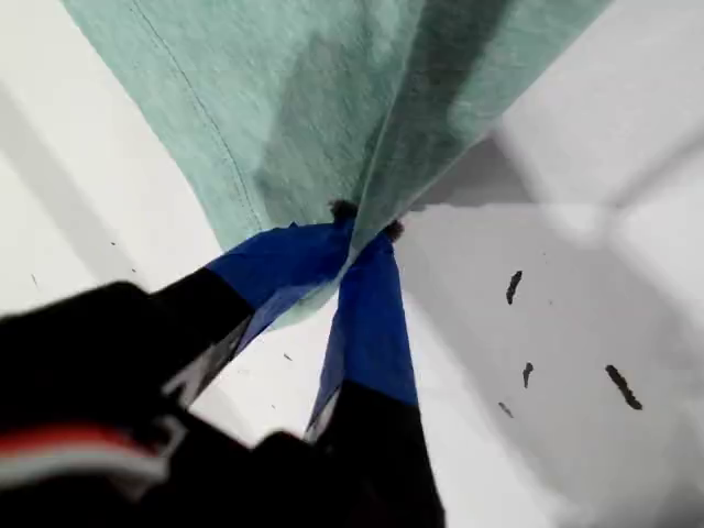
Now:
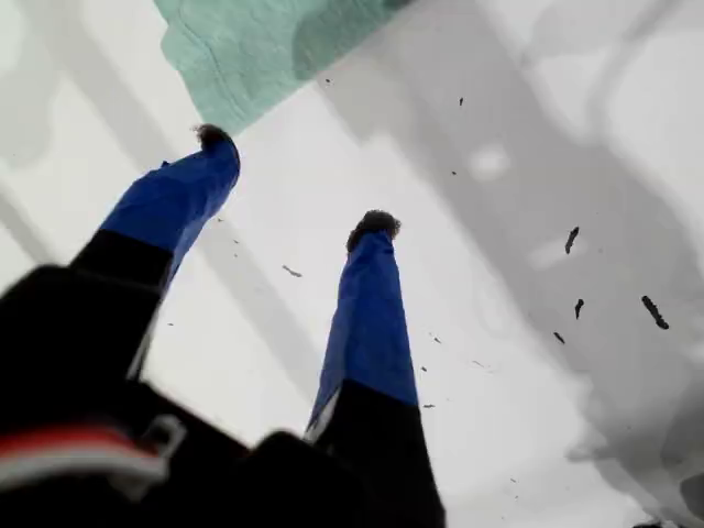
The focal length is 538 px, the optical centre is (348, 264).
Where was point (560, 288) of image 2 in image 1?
[504, 348]
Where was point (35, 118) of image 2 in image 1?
out of view
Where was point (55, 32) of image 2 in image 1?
out of view
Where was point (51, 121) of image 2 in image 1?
out of view
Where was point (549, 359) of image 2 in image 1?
[495, 432]
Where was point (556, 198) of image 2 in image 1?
[493, 234]
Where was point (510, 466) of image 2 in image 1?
out of view
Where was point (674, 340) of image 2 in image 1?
[648, 424]
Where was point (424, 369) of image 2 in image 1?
hidden
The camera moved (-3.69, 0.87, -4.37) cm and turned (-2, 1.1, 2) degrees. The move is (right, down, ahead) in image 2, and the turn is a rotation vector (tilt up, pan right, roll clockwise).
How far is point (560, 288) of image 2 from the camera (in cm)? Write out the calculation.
Match in image 1: (504, 348)
Lens distortion: small
Corrected for the turn = (504, 348) rotated by (2, -1.1, -2) degrees = (495, 323)
Disparity in x = 495 - 560 = -65 px
Pixels from centre = 495 - 348 = 147 px
Depth = (focal length × move right - pixels from centre × move ahead) / disparity = (538 × (-3.69) - 147 × (-4.37)) / (-65) = (-1985.22 - (-642.39)) / (-65) = -1342.83 / (-65) = 20.7 cm
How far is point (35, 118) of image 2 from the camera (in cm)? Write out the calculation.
Match in image 1: out of view, so can't triangulate
Depth by eye ≈ 30.3 cm
